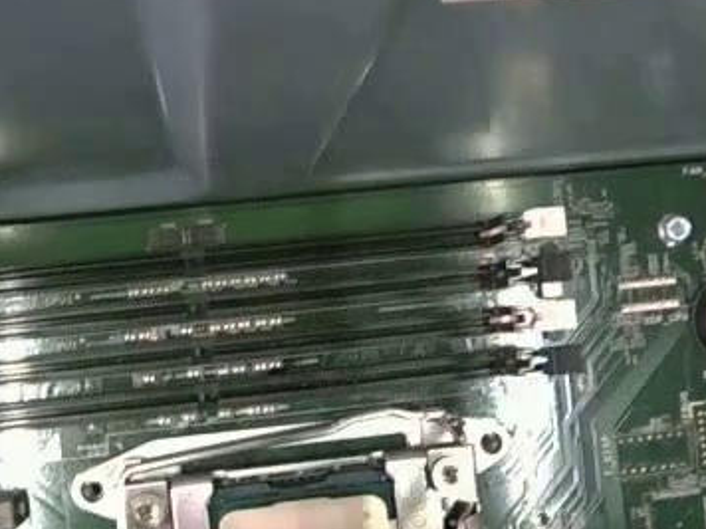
Query: Which is further into the scene, point (x=643, y=38) or point (x=117, y=300)?
Result: Point (x=117, y=300).
Query: Estimate the camera's range to the green motherboard @ (x=681, y=466). Answer in inches.
Result: 7.8 inches.
Query: How far from the camera would you say the cpu cover @ (x=284, y=470) is, in inches?
Result: 6.9 inches.
Query: What's the camera depth reading for point (x=34, y=143), in inches?
Result: 4.9 inches.
